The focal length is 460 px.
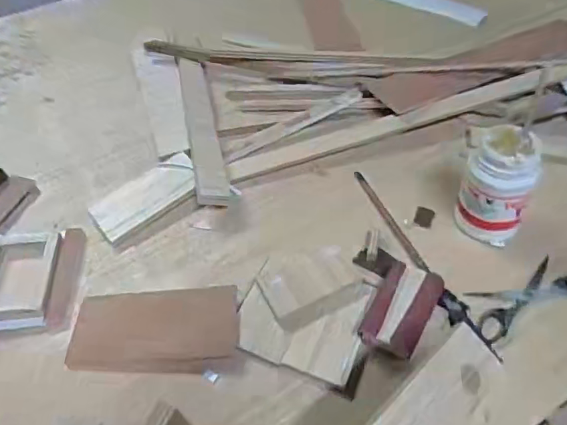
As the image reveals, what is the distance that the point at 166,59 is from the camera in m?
0.840

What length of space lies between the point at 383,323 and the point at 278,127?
0.353 meters

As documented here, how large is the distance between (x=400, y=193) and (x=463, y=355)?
1.023 ft

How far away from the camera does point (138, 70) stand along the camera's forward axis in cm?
82.9

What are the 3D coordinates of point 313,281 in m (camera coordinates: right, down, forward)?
(0.035, 0.081, 0.537)

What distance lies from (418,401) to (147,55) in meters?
0.753

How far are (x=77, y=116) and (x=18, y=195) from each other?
0.633ft

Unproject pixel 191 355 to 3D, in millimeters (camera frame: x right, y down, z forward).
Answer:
(-98, 153, 490)

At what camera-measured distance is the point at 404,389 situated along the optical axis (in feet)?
1.118

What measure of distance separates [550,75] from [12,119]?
3.063ft

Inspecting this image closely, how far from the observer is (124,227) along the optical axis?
0.618m

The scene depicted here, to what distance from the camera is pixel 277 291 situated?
1.734 ft

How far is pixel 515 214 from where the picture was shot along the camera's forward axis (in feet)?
1.766

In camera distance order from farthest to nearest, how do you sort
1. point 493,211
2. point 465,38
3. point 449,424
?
point 465,38, point 493,211, point 449,424

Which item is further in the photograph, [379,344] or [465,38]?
[465,38]

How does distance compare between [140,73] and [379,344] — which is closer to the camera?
[379,344]

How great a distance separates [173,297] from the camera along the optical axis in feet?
1.662

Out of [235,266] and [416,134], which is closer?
[235,266]

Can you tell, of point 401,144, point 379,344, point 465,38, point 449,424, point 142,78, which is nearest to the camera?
point 449,424

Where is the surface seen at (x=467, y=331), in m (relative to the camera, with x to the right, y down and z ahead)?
(0.144, 0.093, 0.359)

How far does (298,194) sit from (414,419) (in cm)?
35.3

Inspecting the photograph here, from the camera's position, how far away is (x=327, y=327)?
504mm

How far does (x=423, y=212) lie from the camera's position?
0.619 m
